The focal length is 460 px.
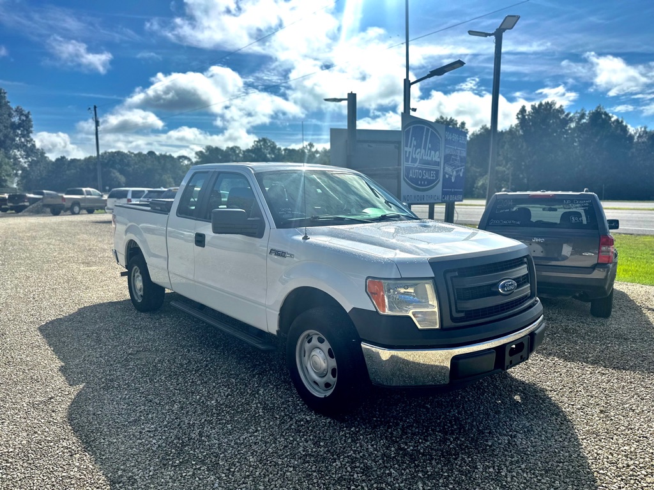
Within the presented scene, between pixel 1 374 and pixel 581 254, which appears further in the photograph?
pixel 581 254

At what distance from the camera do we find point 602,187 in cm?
5981

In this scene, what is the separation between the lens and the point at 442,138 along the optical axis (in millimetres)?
11148

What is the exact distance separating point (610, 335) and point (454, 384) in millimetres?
3467

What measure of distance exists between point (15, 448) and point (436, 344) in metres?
2.92

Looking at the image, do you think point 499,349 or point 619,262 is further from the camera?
point 619,262

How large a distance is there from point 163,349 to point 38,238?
13752 mm

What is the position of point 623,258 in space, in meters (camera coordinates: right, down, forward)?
(7.20, 0.33, 11.16)

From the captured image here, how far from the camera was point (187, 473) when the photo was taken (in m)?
2.83

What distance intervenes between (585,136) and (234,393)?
76985mm

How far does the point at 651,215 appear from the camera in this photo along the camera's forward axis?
1018 inches

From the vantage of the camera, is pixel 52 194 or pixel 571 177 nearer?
pixel 52 194

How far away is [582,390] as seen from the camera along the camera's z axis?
3.98 metres

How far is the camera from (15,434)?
10.8 feet

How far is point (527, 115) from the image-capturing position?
75562mm

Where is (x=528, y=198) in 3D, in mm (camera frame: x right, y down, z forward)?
(2860, -666, 6508)

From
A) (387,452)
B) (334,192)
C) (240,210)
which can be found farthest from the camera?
(334,192)

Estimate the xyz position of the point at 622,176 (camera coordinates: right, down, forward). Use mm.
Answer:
(40485, -9410, 62844)

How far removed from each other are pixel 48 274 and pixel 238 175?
6909mm

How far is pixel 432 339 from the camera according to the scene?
296 centimetres

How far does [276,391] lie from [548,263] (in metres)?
3.96

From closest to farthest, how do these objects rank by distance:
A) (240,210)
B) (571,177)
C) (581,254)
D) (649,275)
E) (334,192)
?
(240,210)
(334,192)
(581,254)
(649,275)
(571,177)

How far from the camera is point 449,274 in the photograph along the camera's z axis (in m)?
3.05
